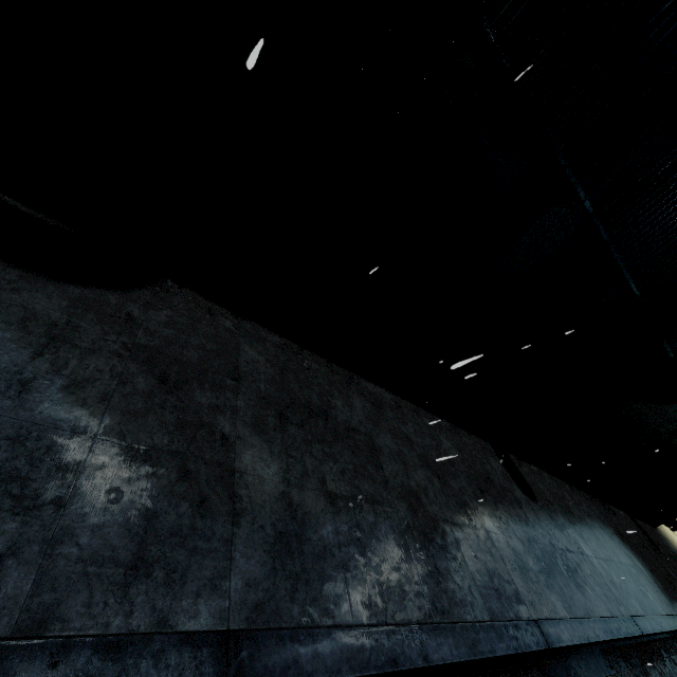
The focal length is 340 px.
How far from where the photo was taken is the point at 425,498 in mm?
5406

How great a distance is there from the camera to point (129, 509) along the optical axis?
2.54 meters

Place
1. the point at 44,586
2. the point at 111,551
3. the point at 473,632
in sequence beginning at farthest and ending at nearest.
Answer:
the point at 473,632 → the point at 111,551 → the point at 44,586

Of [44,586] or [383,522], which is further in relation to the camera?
[383,522]

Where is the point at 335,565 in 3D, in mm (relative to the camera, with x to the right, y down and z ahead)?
(-27, 2283, 3406)

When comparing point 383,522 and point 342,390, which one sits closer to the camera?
point 383,522

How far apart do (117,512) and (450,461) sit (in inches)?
243

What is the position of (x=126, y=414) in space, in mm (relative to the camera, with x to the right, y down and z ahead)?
(-1908, 680, 3045)

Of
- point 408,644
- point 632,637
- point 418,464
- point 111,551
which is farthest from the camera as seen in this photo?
point 632,637

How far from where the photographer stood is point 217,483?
3162mm

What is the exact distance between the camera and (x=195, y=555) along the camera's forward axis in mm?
2613

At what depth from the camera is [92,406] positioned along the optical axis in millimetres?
2889

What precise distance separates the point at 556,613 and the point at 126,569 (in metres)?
6.80

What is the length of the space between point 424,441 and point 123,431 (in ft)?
18.1

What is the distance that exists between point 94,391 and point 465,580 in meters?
5.10

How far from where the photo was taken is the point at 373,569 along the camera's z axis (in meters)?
3.70

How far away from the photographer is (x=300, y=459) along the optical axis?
13.5 ft

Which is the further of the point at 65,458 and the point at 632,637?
the point at 632,637

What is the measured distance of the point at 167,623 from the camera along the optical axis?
2.22 m

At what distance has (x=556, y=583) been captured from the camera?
6.41 metres

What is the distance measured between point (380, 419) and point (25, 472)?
4.96 m

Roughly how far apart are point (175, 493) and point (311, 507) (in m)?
1.50

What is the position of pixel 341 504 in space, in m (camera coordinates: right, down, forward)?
(0.03, 1.98, 4.06)
